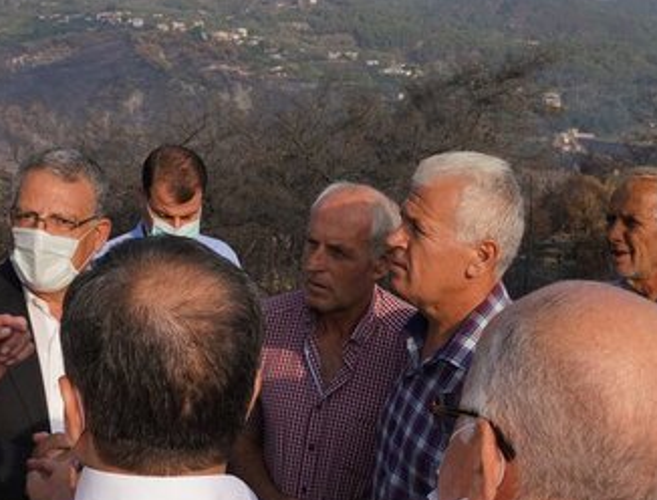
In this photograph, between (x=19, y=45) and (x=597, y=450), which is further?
(x=19, y=45)

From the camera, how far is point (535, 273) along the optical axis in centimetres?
2775

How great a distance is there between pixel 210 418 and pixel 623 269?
3600 millimetres

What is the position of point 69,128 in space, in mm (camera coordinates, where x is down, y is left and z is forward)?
(-3359, 7131, 27861)

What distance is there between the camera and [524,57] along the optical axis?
3435 centimetres

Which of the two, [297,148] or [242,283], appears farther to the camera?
[297,148]

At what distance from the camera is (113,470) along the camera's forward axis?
1708 millimetres

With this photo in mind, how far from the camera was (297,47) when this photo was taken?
250 ft

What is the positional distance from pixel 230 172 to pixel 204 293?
2166 centimetres

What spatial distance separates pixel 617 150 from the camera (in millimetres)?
71277

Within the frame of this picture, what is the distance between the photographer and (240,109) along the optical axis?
2748cm

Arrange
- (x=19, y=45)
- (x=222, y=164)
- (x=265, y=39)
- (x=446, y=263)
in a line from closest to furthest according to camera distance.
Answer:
(x=446, y=263), (x=222, y=164), (x=19, y=45), (x=265, y=39)

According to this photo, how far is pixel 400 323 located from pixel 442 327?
412 millimetres

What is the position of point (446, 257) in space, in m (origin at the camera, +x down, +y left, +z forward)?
(0.02, -0.36, 3.17)

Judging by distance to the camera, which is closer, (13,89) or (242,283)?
(242,283)

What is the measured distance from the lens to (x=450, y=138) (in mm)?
30118

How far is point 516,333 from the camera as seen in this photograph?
156 centimetres

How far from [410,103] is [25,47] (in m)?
36.3

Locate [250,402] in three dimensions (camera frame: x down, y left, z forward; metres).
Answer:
(0.27, 0.14, 1.80)

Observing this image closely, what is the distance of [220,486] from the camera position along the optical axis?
5.62 ft

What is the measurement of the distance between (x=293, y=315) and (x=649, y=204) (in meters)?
2.05

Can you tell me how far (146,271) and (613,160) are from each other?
51638 mm

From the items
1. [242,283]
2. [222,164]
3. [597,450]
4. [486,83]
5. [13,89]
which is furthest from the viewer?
[13,89]
